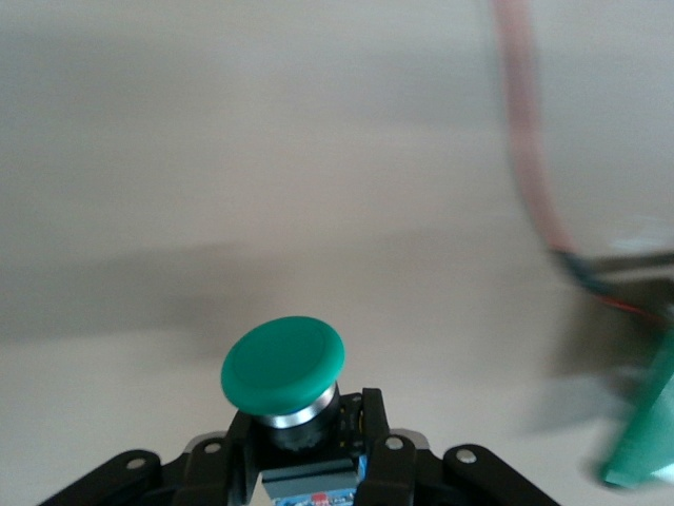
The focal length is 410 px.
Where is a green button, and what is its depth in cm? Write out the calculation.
Location: (289, 358)
Opposite edges: (225, 394), (339, 337)
Apparent span = √((339 − 225)² + (394 − 337)²) = 127 px
Actual span ≈ 3.9 cm
Depth = focal length × actual span ÷ apparent span = 410 × 3.9 ÷ 127 = 12.6 cm
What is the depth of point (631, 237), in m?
0.285
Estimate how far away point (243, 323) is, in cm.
24.1
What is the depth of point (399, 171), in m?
0.220
